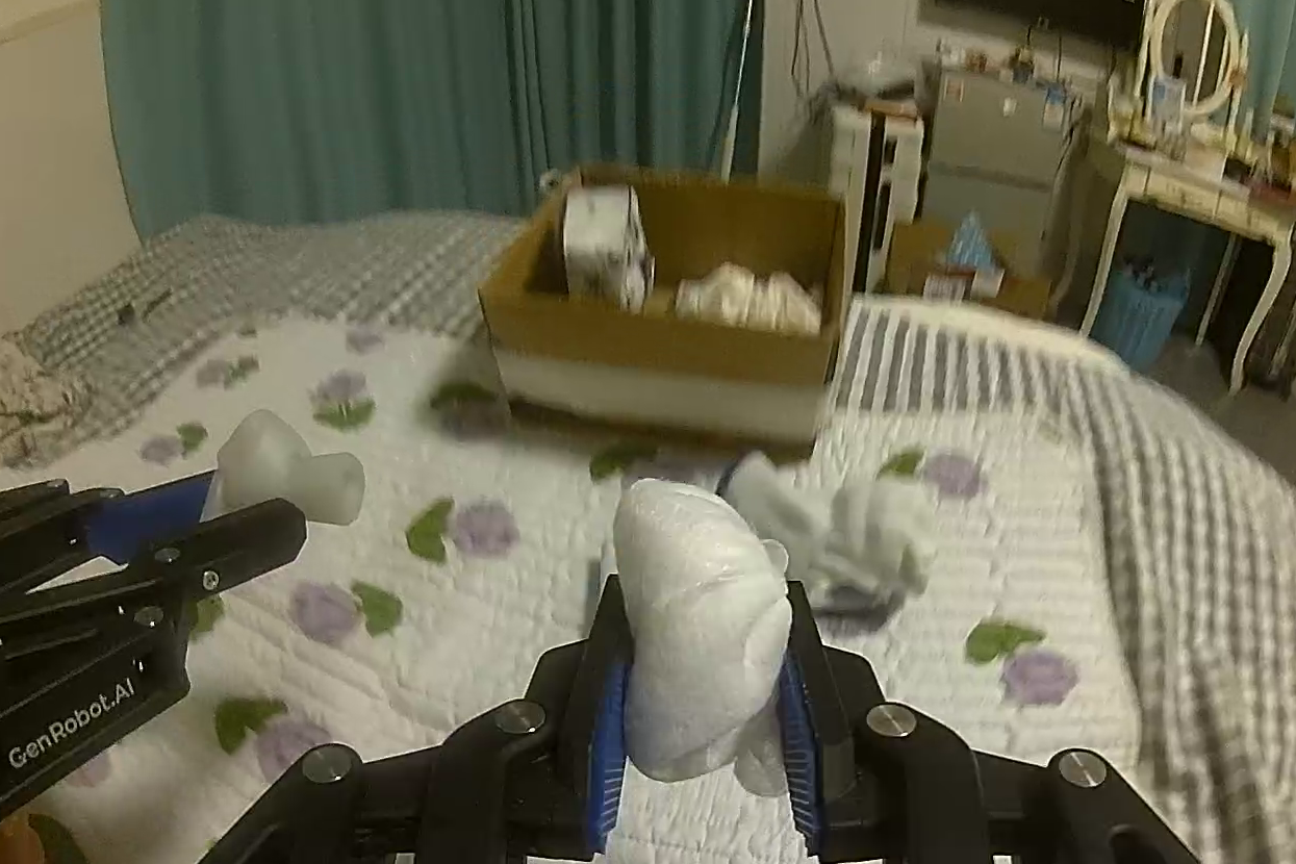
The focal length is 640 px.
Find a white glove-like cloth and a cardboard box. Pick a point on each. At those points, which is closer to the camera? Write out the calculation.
White glove-like cloth: at (707, 607), depth ≈ 9.4 cm
Cardboard box: at (586, 358), depth ≈ 38.6 cm
Depths: 9.4 < 38.6
Closer to the camera: white glove-like cloth
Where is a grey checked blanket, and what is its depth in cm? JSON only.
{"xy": [1216, 593], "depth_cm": 31.1}
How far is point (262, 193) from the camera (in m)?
1.091
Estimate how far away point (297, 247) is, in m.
0.681
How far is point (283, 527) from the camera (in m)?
0.144
